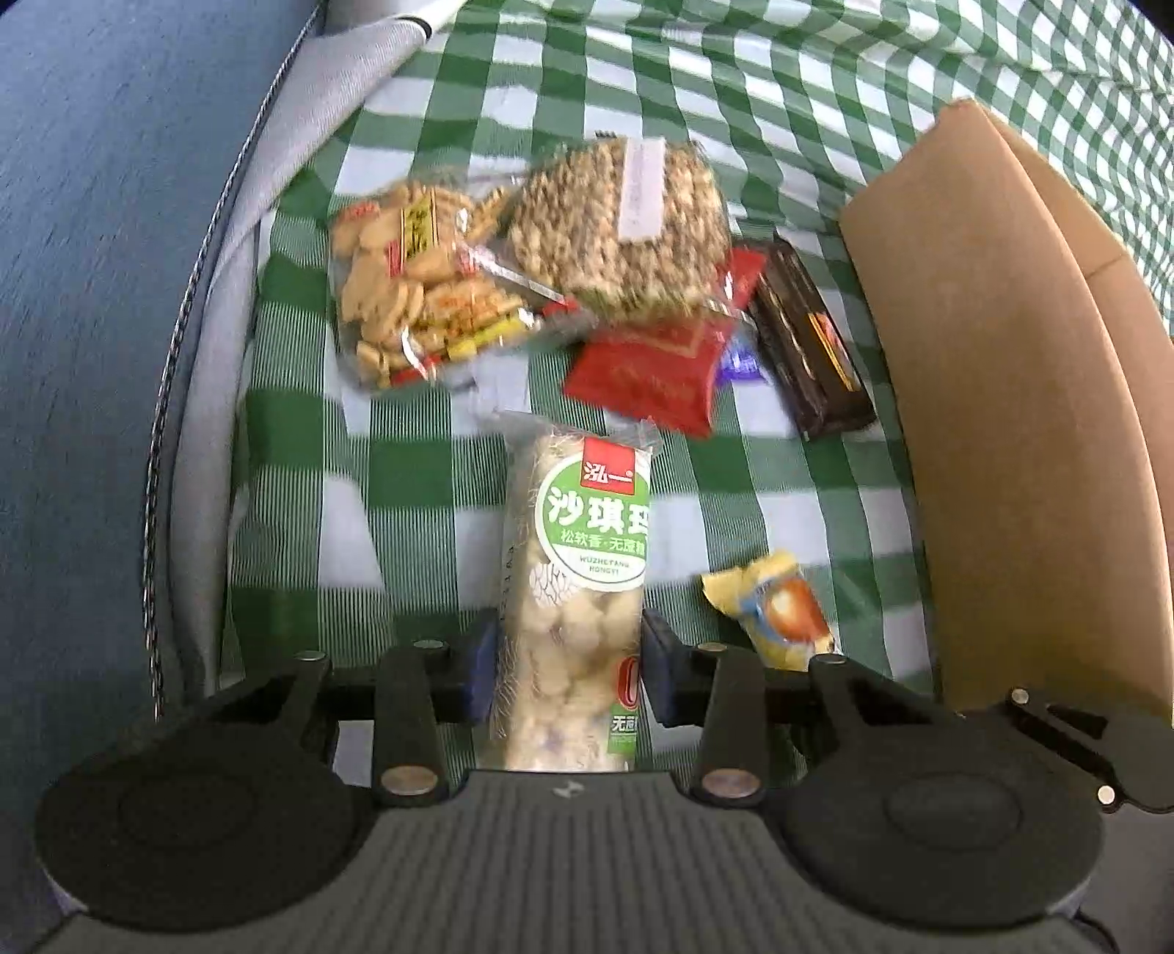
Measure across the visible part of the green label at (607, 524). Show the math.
Actual span ~ 3.1 cm
Edges: (535, 519), (647, 527)
Span in pixels = sqrt((647 - 535)**2 + (527 - 519)**2) = 112 px
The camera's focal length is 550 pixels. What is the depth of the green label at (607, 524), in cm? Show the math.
Depth = focal length * actual span / span in pixels = 550 * 3.1 / 112 = 15.2 cm
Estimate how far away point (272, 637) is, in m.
0.13
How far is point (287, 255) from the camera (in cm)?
16.8
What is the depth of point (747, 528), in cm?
21.1
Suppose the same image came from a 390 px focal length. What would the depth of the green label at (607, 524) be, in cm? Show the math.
Depth = focal length * actual span / span in pixels = 390 * 3.1 / 112 = 10.8 cm
